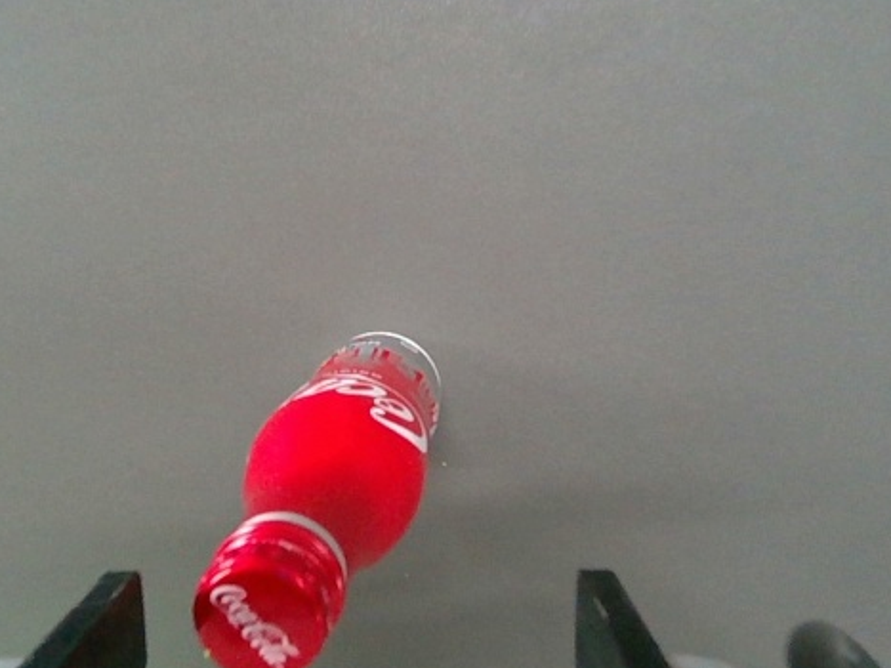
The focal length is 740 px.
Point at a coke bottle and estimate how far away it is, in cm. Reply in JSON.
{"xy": [336, 468], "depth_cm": 16.6}
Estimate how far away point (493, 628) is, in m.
0.33
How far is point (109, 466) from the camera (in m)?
0.34
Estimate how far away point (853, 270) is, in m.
0.30
